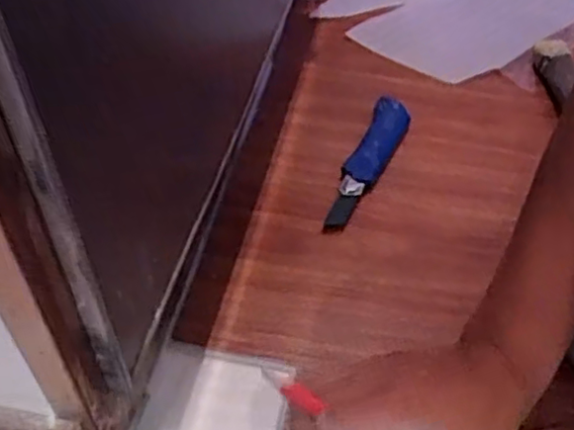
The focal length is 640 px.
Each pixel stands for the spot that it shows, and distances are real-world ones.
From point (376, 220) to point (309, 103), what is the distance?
0.162m

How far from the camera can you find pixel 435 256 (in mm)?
524

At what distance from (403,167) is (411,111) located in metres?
0.085

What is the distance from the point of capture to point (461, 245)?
0.531 metres

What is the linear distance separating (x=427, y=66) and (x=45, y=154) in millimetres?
570

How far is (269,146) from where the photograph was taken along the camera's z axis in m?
0.630

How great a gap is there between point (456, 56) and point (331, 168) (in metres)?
0.233

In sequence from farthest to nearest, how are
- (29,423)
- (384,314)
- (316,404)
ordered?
(384,314) > (316,404) > (29,423)

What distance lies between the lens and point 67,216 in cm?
21.7

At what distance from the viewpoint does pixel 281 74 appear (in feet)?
2.223

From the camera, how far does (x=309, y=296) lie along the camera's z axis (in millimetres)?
494

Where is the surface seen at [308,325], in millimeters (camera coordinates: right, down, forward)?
(16, 83, 474)

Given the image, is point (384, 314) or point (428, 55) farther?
point (428, 55)

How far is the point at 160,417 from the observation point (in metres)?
0.428

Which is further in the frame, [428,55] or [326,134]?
[428,55]

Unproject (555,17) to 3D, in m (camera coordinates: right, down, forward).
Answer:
(0.318, -0.235, 0.749)

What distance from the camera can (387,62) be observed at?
0.707 meters

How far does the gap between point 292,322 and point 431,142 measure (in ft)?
0.792

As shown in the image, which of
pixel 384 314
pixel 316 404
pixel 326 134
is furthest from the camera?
pixel 326 134

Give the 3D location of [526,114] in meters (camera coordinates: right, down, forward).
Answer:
(0.245, -0.104, 0.649)

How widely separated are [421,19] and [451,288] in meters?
0.397

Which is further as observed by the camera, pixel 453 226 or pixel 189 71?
pixel 189 71

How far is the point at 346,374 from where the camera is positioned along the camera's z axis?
0.382 metres
